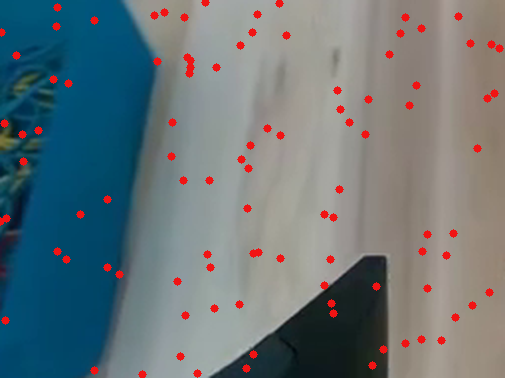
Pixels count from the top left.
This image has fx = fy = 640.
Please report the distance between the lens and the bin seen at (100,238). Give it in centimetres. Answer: 27.2 centimetres
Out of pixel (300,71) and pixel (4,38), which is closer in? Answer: pixel (300,71)
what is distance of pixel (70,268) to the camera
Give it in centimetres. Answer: 25.2 centimetres
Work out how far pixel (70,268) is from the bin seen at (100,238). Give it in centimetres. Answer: 2.3 centimetres
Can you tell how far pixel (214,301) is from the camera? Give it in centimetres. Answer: 27.0 centimetres
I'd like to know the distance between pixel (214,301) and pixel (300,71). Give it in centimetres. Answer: 11.3 centimetres
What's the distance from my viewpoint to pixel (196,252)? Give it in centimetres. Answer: 28.3 centimetres
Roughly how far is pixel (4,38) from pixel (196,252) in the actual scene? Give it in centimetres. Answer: 15.7 centimetres
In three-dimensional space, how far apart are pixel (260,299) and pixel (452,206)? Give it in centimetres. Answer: 8.5 centimetres
